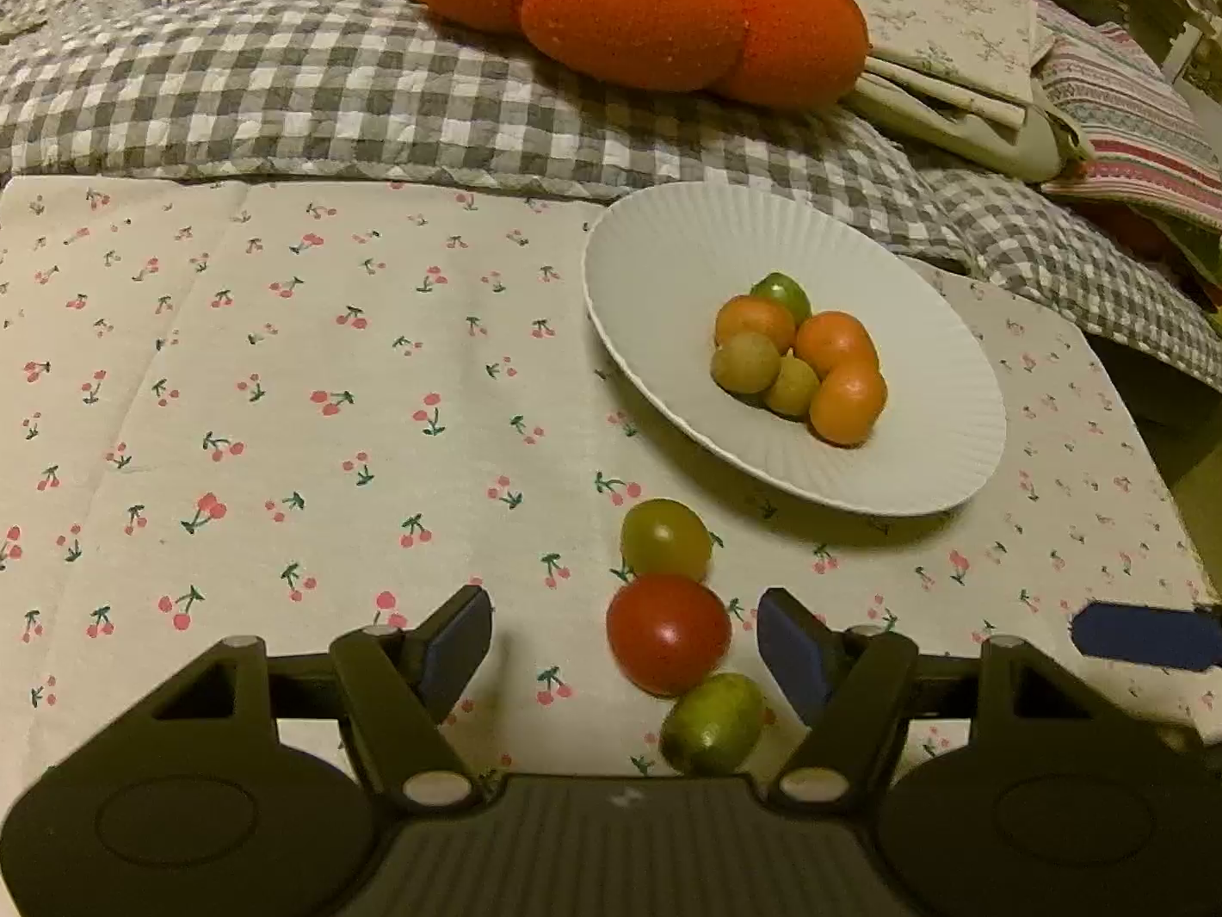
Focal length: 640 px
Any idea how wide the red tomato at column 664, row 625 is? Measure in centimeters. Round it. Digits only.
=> 4
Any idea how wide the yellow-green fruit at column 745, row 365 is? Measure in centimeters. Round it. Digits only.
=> 3
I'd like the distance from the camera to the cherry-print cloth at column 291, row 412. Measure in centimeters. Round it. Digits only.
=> 22
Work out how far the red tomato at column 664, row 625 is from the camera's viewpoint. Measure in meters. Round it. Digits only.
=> 0.18
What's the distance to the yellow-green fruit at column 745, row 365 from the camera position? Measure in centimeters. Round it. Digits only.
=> 26
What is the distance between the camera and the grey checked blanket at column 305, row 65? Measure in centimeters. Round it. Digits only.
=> 29
